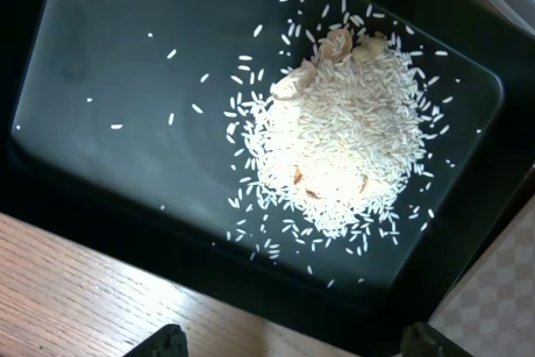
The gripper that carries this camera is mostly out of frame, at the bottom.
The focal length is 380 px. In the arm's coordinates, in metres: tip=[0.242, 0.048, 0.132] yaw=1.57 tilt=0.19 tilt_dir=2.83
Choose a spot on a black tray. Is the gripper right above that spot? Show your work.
Black tray: at (29, 155)
Spot straight below the gripper: (277, 202)
Offset right in the picture ≈ -0.144 m
Offset up in the picture ≈ 0.029 m
Picture right, in the arm's axes = (cos(yaw), sin(yaw)) = (cos(1.57), sin(1.57)) = (0.001, 1.000)
Picture up, in the arm's axes = (-sin(yaw), cos(yaw)) = (-1.000, 0.001)
Move = offset right × picture right + offset up × picture up = -0.144 × (0.001, 1.000) + 0.029 × (-1.000, 0.001) = (-0.029, -0.144) m
Goal = tip + move = (0.242, 0.048) + (-0.029, -0.144) = (0.213, -0.096) m
Length of the move = √((-0.029)² + (-0.144)²) = 0.147 m
Lined up (within 0.02 m)? 0.147 ≥ 0.02, so no
